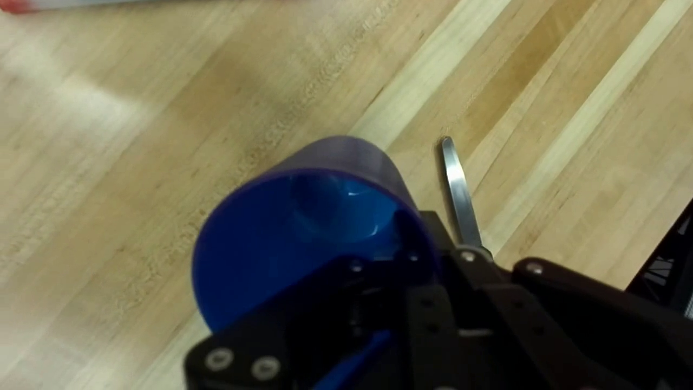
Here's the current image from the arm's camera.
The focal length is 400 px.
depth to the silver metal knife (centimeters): 28
